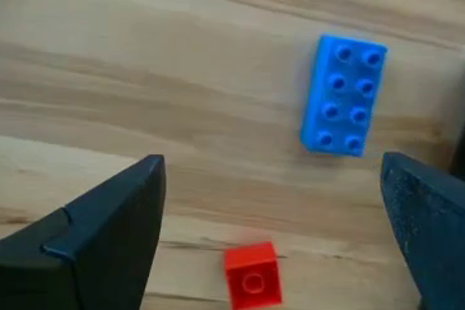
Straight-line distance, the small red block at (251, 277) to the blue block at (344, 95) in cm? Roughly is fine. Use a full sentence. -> A straight line from the small red block at (251, 277) to the blue block at (344, 95) would be 12 centimeters long.
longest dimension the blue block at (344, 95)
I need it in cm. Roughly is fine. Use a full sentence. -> The object referred to as the blue block at (344, 95) is roughly 6 centimeters long.
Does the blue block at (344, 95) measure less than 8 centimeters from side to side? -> yes
